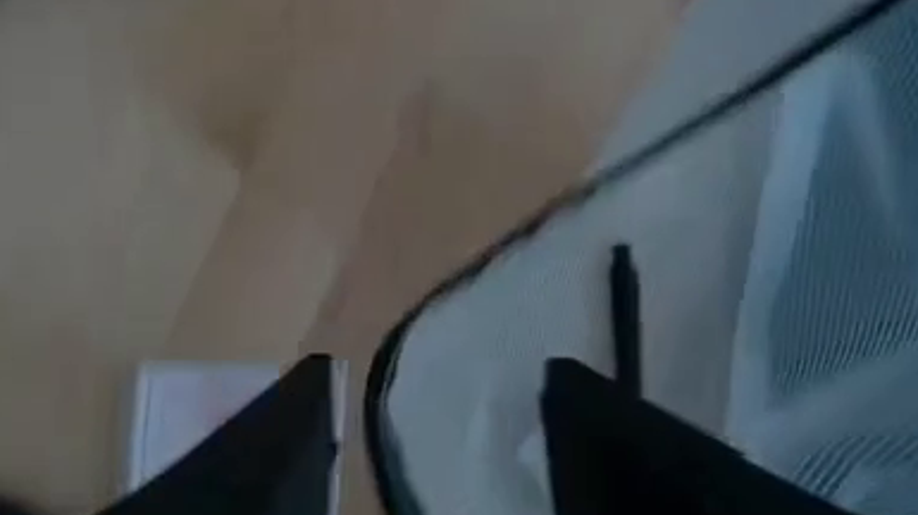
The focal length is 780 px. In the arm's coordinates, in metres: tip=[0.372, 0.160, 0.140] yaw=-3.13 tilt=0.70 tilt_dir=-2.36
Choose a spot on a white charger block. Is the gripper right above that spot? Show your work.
White charger block: pixel (189, 394)
Going straight down, the gripper lands at: (150, 362)
Error right in the picture ≈ 0.011 m
Error up in the picture ≈ -0.009 m
Picture right, in the arm's axes = (cos(yaw), sin(yaw)) = (cos(-3.13), sin(-3.13)) = (-1.000, -0.012)
Picture up, in the arm's axes = (-sin(yaw), cos(yaw)) = (0.012, -1.000)
Move = error right · picture right + error up · picture up = 0.011 · (-1.000, -0.012) + (-0.009) · (0.012, -1.000) = (-0.011, 0.009) m
New position = tip + move = (0.372, 0.160) + (-0.011, 0.009) = (0.361, 0.169) m
Distance to move = √((-0.011)² + 0.009²) = 0.014 m
Lined up (within 0.02 m)? 0.014 < 0.02, so yes
